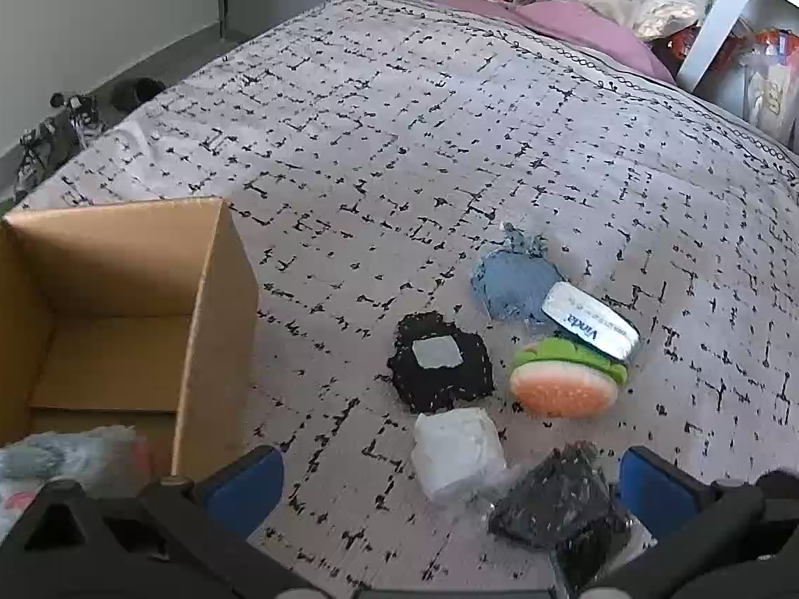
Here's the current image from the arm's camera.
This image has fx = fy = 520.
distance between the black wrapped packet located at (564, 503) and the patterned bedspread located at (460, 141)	33.6 centimetres
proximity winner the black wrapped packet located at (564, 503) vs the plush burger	the black wrapped packet
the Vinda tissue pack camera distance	25.9 centimetres
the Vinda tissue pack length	5.4 centimetres
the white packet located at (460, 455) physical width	4.6 centimetres
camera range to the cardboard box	27.4 centimetres
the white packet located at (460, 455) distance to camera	24.0 centimetres
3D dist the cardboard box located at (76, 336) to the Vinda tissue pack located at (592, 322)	31.7 centimetres
